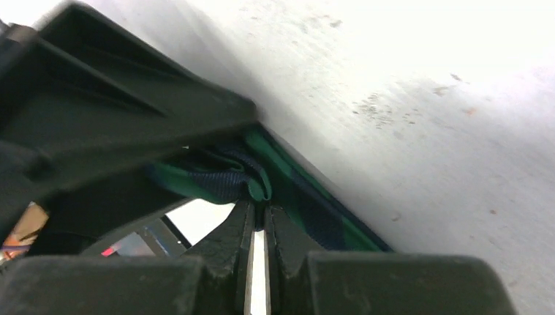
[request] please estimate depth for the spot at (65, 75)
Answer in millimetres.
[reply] 109mm
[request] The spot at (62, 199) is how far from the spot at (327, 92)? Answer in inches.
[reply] 5.1in
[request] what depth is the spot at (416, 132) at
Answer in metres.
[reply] 0.098m
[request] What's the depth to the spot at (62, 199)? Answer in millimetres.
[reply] 144mm
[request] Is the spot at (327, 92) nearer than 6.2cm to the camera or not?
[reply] no
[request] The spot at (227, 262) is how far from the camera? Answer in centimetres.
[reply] 7.0cm
